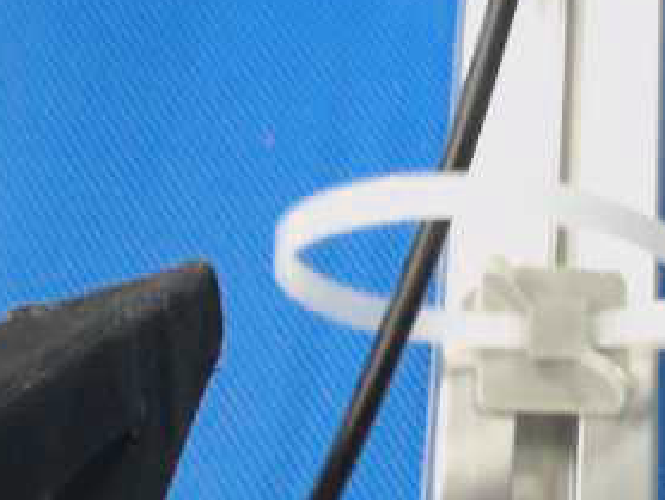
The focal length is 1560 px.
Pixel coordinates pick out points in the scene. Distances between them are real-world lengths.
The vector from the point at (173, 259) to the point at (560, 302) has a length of 0.070 meters.
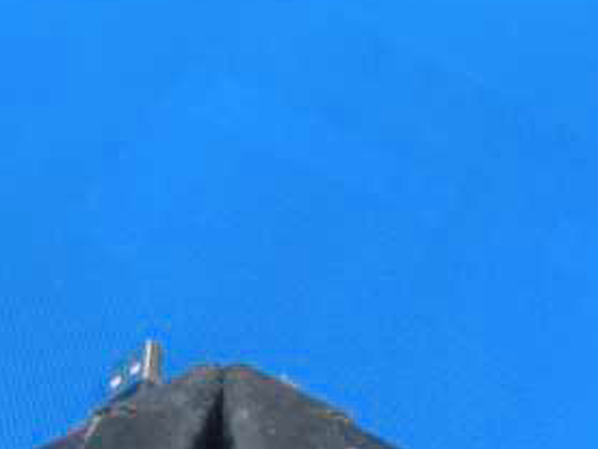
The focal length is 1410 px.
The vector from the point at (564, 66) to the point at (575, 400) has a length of 0.115 meters.
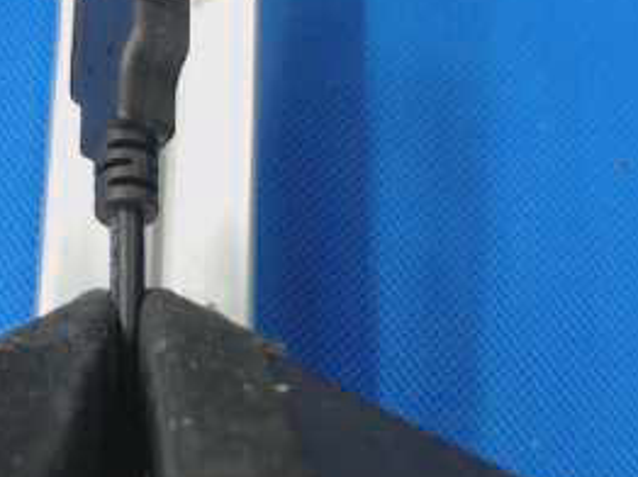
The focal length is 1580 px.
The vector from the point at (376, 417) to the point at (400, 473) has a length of 0.013 meters.
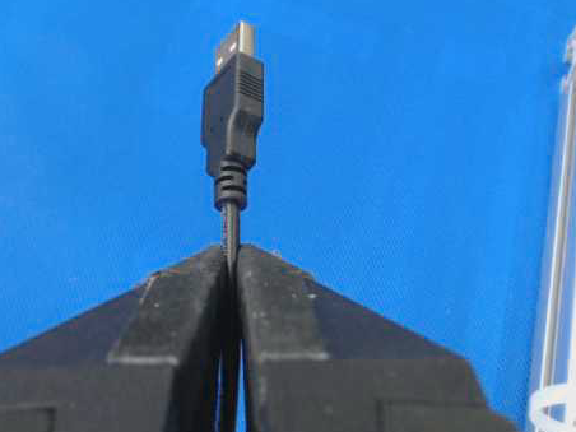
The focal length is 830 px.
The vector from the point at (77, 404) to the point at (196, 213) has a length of 0.198 meters.
